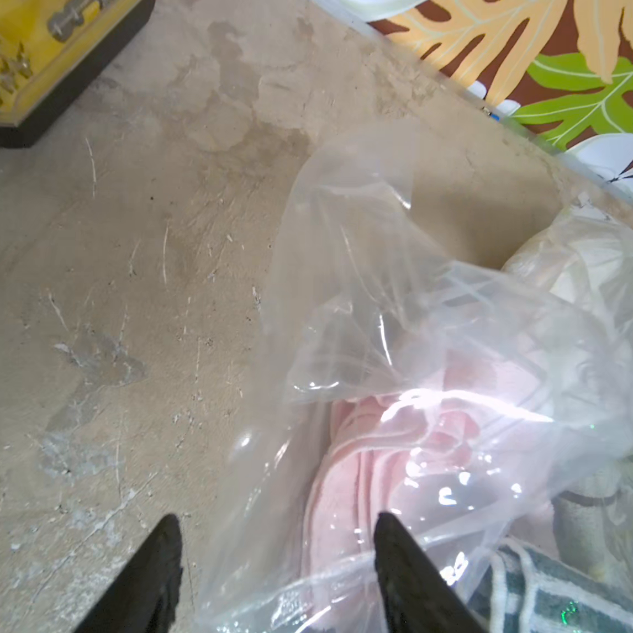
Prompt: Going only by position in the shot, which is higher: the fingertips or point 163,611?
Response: The fingertips are higher in the shot.

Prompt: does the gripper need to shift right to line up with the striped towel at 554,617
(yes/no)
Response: Yes.

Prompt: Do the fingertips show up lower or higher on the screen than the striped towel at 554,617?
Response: In the photo, the fingertips appear higher than the striped towel at 554,617.

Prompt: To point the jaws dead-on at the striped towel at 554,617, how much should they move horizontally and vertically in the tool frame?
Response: The gripper should go 12.5 centimetres right and 10.2 centimetres down.

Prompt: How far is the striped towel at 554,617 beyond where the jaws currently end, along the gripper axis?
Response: Around 3.3 centimetres forward.

